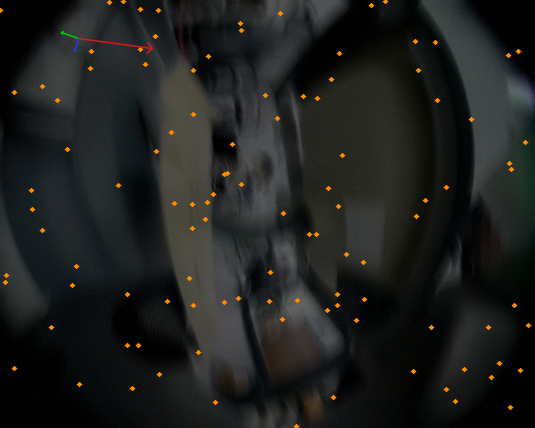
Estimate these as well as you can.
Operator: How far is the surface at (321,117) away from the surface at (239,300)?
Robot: 56.9 centimeters
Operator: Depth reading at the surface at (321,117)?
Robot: 15.6 centimeters
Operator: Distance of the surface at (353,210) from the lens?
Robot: 15.4 centimeters
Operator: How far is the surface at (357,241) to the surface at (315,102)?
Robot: 22.0 centimeters
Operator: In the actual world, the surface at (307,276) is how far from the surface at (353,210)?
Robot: 39.6 centimeters
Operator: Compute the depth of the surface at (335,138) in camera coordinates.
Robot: 14.9 centimeters
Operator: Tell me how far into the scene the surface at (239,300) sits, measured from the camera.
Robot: 41.2 centimeters
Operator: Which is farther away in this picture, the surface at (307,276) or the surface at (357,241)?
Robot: the surface at (307,276)
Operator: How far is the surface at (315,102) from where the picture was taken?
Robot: 15.1 centimeters
